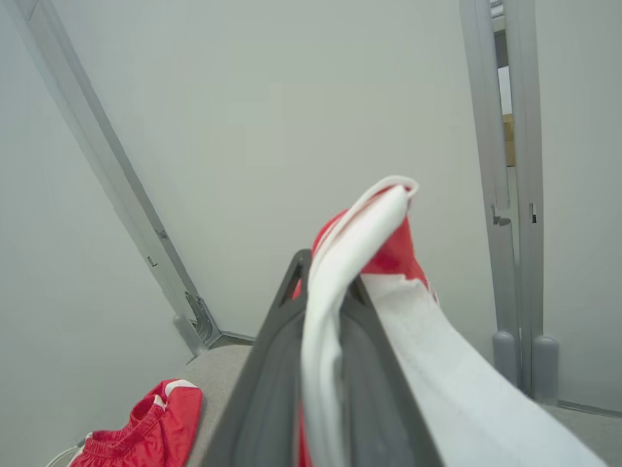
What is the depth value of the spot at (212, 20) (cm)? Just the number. 60.4
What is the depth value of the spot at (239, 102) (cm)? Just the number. 66.4
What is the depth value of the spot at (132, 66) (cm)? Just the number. 77.6
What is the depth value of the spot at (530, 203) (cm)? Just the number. 47.5
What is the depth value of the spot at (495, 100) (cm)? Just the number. 44.1
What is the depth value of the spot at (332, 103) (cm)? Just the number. 56.3
